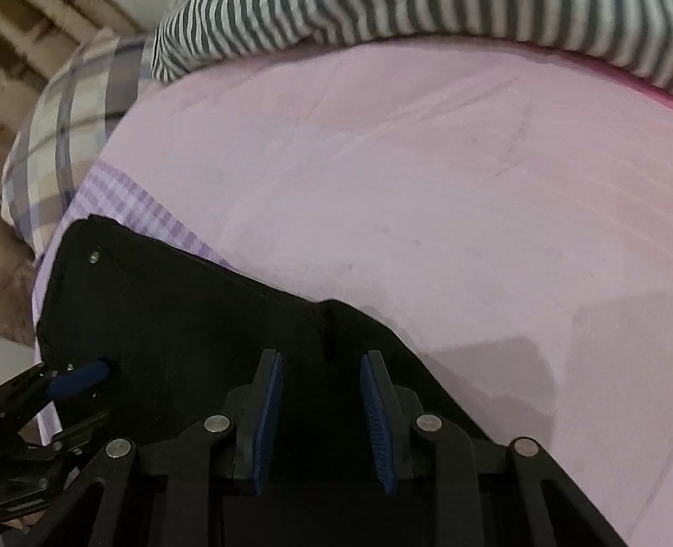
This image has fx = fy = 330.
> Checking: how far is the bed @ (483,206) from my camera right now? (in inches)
6.0 inches, roughly.
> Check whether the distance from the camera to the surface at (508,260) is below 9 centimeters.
no
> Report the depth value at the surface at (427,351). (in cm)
13.9 centimeters from the camera.
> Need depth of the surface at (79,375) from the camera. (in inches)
It's about 7.3 inches away.
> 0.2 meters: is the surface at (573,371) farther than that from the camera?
no
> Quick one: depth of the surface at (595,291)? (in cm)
It's roughly 11.4 centimeters from the lens.
